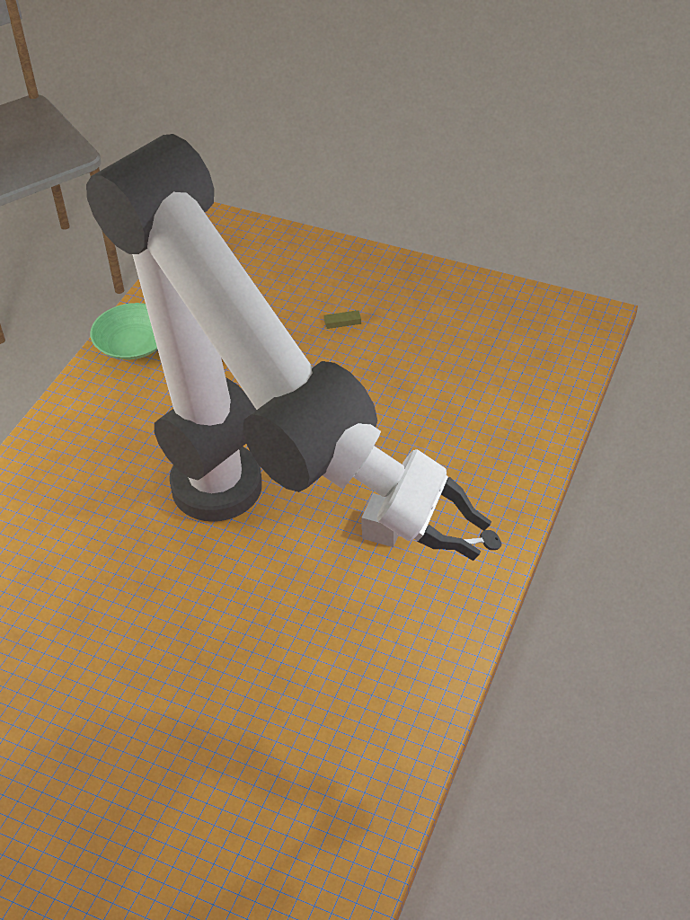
Looking at this photo, is the block at column 342, row 319 or the spot at column 368, row 458 farther from where the picture was taken? Answer: block at column 342, row 319
Looking at this photo, is the bowl at column 124, row 332 or the spot at column 229, row 497 farther from where the picture was taken? Answer: bowl at column 124, row 332
Looking at this photo, is the spot at column 125, row 283 or the key at column 487, row 540 farther from where the picture was taken? Answer: spot at column 125, row 283
Looking at this photo, is the spot at column 34, row 314 or the spot at column 125, row 205 farther from where the picture was taken? Answer: spot at column 34, row 314
What's the 3D distance the key at column 487, row 540 to the spot at column 229, row 497? Measure in m. Leave out the unit. Answer: 0.51
Between the bowl at column 124, row 332 and the block at column 342, row 319, how far is it? Measure in m. Leave out the unit. Answer: 0.38
How much distance separates the camera from the spot at column 13, row 720? Measure in m. Leave out the unit. Answer: 1.56
